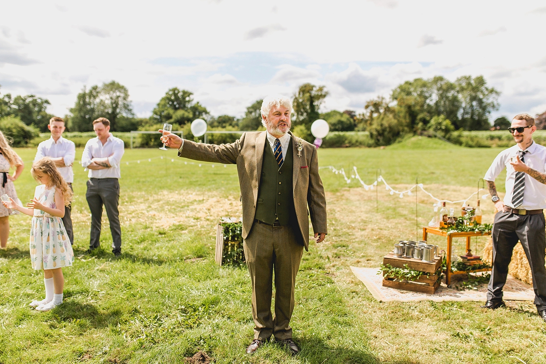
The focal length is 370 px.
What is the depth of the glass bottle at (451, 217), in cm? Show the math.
Endpoints: (452, 208), (451, 225)
True size: about 24.3 cm
Size in pixels = sqrt((452 - 451)^2 + (225 - 208)^2) = 17 px
Depth = focal length * true size / size in pixels = 370 * 24.3 / 17 = 528.9 cm
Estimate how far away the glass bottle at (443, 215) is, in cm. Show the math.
Endpoints: (443, 201), (443, 228)
True size: about 36.8 cm
Size in pixels = 228 - 201 = 27 px
Depth = focal length * true size / size in pixels = 370 * 36.8 / 27 = 504.3 cm
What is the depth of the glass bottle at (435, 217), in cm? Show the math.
Endpoints: (434, 203), (433, 227)
True size: about 34.4 cm
Size in pixels = sqrt((434 - 433)^2 + (227 - 203)^2) = 24 px
Depth = focal length * true size / size in pixels = 370 * 34.4 / 24 = 530.3 cm
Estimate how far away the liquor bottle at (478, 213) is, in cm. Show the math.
Endpoints: (478, 199), (478, 223)
True size: about 35.1 cm
Size in pixels = 223 - 199 = 24 px
Depth = focal length * true size / size in pixels = 370 * 35.1 / 24 = 541.1 cm
